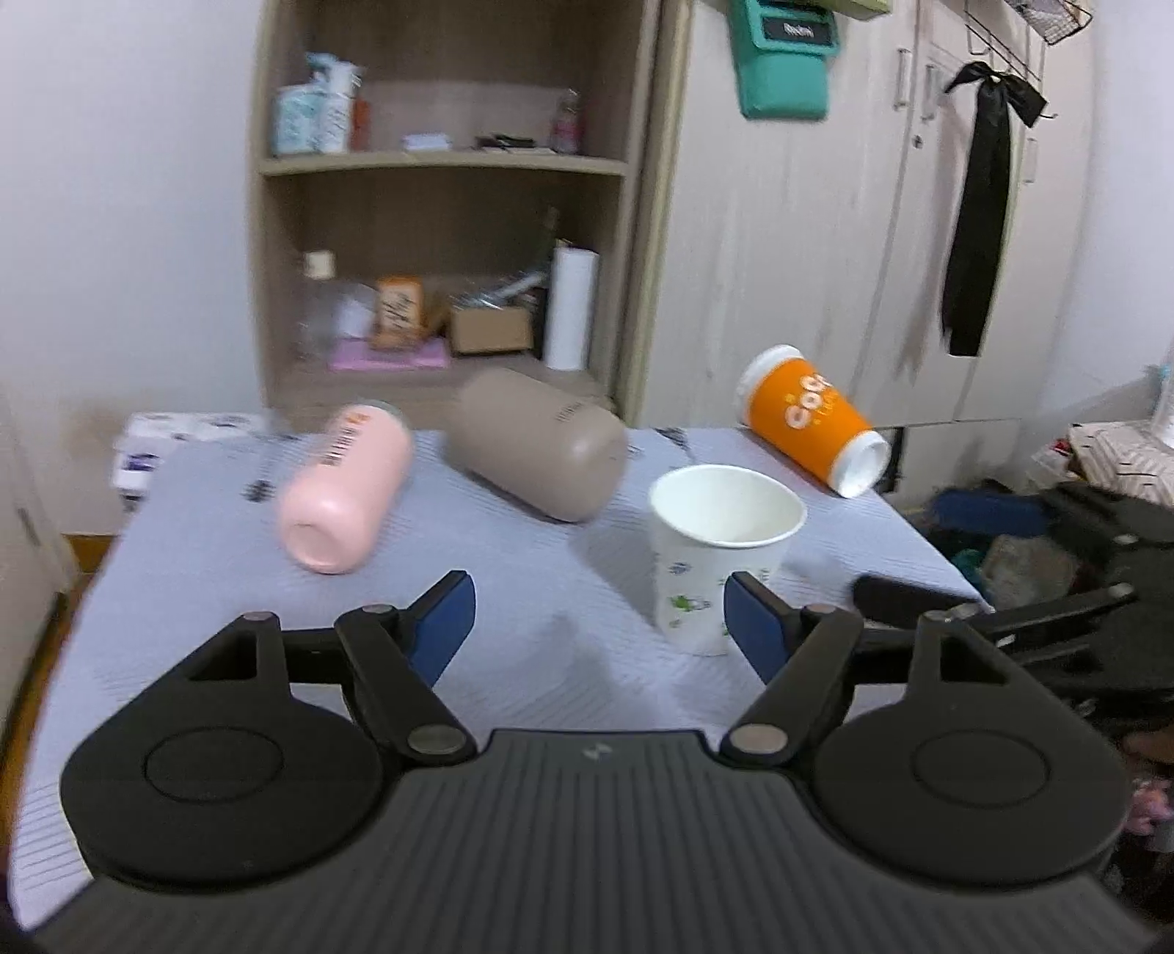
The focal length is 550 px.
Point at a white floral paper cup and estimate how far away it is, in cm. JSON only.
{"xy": [719, 521], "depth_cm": 27.4}
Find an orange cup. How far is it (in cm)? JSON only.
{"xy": [789, 402], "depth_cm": 44.3}
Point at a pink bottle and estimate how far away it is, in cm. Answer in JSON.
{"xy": [336, 501], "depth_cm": 25.7}
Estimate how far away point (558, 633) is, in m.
0.269
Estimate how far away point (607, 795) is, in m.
0.051
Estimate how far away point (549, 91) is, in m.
0.770
